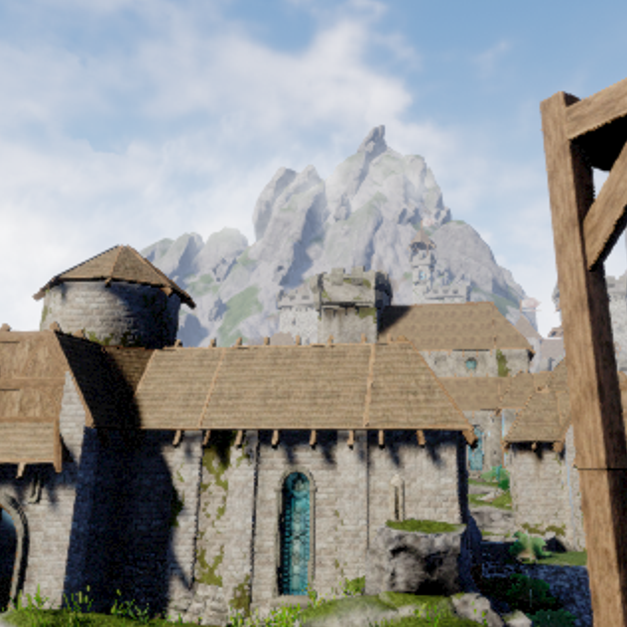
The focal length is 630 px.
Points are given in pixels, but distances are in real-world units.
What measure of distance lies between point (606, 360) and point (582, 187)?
1502 mm

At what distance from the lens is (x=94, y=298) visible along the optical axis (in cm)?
2652

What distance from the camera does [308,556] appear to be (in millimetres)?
22392

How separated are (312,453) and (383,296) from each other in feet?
154

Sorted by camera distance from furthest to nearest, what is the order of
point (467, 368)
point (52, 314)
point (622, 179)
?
point (467, 368), point (52, 314), point (622, 179)

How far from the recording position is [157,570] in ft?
75.8

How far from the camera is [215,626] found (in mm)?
21688

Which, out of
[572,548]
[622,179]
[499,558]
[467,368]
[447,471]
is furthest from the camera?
[467,368]

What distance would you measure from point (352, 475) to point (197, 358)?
26.0 ft

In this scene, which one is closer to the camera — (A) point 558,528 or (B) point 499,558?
(B) point 499,558

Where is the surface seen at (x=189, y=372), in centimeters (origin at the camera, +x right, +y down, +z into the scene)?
(-472, 214, 2543)

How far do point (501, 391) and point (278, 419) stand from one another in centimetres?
4122

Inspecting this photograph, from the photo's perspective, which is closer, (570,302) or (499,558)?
(570,302)

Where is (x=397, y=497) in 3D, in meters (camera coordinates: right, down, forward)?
(2.87, 5.96, 21.71)

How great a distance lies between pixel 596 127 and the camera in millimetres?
5116

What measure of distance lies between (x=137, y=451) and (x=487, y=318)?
47763 mm

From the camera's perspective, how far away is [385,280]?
66656 millimetres

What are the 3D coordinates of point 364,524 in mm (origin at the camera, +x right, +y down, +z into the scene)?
(1741, 6793, 21644)

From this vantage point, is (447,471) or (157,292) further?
(157,292)

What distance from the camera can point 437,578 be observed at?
1825 cm

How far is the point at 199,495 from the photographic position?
76.5 feet

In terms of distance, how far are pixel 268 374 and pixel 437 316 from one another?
4482cm

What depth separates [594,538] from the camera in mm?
4851
